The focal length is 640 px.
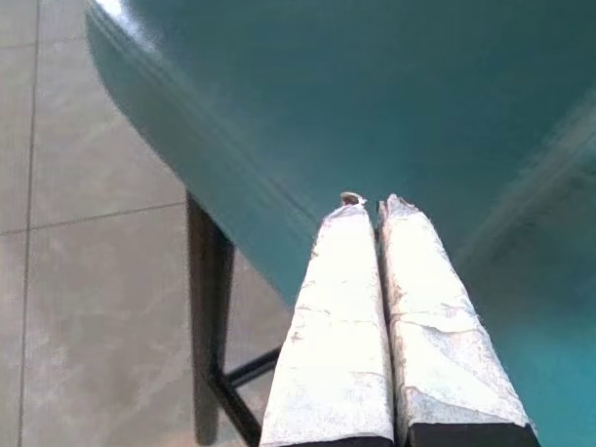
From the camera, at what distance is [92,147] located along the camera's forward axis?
1.223 m

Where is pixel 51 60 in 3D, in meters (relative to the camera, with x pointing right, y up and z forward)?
(-0.542, 0.355, 1.428)

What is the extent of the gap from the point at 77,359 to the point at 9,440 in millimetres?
137

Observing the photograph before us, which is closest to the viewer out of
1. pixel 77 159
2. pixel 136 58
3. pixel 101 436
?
pixel 136 58

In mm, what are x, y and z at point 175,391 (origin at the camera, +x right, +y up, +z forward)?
(-167, -230, 859)

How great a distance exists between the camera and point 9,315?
0.941 meters

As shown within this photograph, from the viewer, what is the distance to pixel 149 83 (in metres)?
0.295

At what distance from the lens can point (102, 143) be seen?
1229 millimetres

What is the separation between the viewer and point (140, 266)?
3.341 feet

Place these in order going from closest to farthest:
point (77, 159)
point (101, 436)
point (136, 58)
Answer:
point (136, 58)
point (101, 436)
point (77, 159)

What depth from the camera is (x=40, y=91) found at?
134.5 centimetres

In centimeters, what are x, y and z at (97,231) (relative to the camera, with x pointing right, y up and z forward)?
(-33.5, -1.5, 106.9)

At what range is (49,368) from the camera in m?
0.881

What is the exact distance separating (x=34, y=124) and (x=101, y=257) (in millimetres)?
397

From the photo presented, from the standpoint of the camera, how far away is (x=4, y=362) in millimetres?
884

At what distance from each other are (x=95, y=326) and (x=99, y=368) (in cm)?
7.4

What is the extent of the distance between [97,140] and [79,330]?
447mm

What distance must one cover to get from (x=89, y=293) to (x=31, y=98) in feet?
1.816

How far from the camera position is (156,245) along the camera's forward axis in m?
1.051

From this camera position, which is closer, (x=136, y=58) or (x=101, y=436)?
(x=136, y=58)

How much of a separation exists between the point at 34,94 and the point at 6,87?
0.070m

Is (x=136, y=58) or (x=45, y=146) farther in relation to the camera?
(x=45, y=146)
